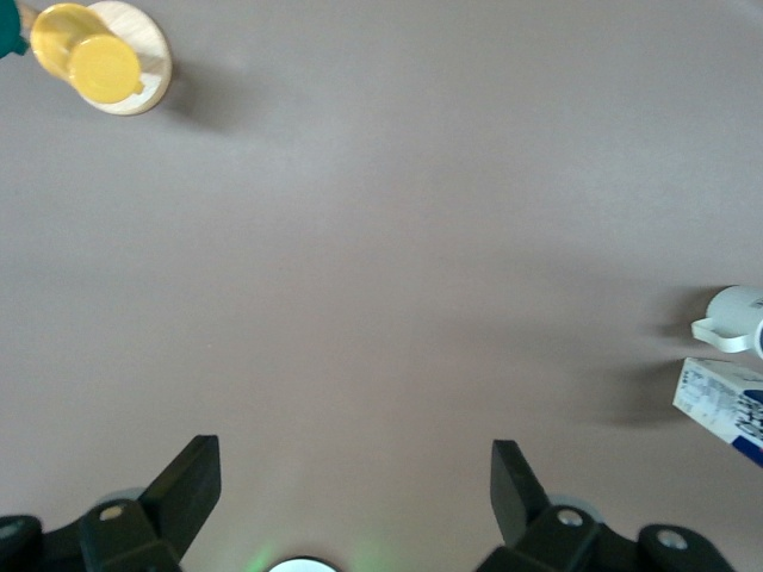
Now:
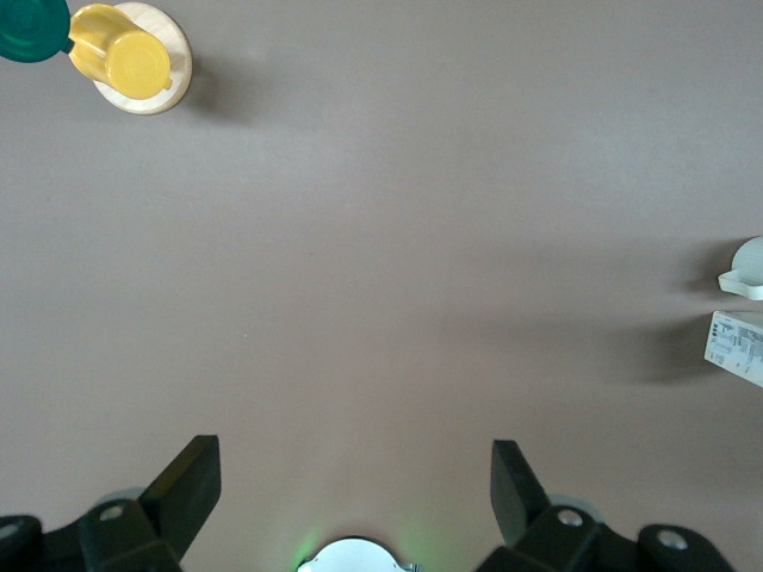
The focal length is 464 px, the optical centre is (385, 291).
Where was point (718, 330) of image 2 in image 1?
[688, 377]
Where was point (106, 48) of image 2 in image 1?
[71, 49]
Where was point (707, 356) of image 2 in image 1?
[676, 403]
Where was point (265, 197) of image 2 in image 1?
[237, 207]
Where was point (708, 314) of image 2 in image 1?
[680, 360]
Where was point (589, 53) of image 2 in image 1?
[575, 87]
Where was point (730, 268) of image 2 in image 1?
[704, 316]
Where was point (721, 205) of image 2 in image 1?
[700, 251]
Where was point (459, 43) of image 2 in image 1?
[444, 67]
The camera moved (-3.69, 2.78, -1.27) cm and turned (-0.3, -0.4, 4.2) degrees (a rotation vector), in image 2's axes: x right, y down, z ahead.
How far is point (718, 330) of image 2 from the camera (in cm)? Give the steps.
In image 1: (688, 377)
Lens distortion: small
Without the rotation = (688, 377) rotated by (0.3, 0.4, -4.2) degrees = (698, 352)
Shift in y = 352 - 330 = 22 px
Pixels from centre = 352 - 291 = 61 px
Depth = (focal length * move down - pixels from centre * move ahead) / shift = (464 * 2.78 - 61 * (-1.27)) / 22 = (1289.92 - (-77.47)) / 22 = 1367.39 / 22 = 62.2 cm
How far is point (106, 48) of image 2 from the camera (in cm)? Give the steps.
In image 1: (71, 49)
Lens distortion: small
Without the rotation = (71, 49) rotated by (0.3, 0.4, -4.2) degrees = (58, 71)
Shift in x = 58 - 106 = -48 px
Pixels from centre = 58 - 385 = -327 px
Depth = (focal length * move right - pixels from centre * move ahead) / shift = (464 * (-3.69) - (-327) * (-1.27)) / (-48) = (-1712.16 - 415.29) / (-48) = -2127.45 / (-48) = 44.3 cm
